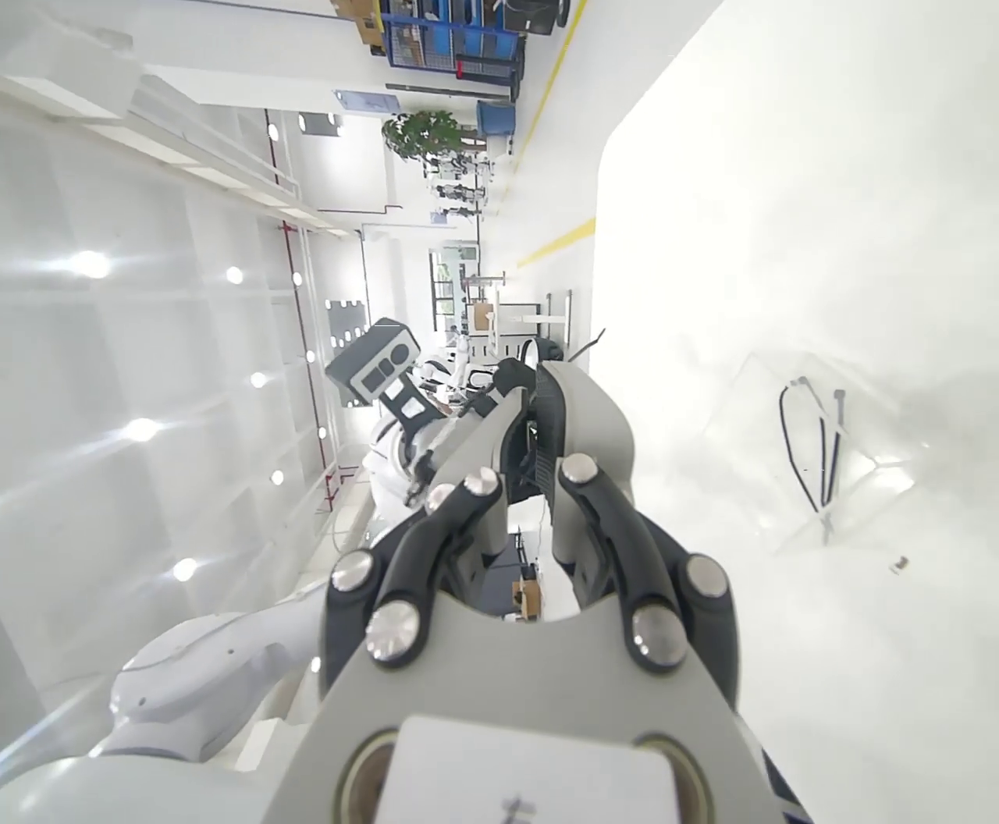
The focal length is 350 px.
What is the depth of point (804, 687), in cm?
24.0
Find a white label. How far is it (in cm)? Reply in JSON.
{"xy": [453, 771], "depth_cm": 4.5}
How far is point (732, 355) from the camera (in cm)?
29.6
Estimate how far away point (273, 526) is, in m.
4.557
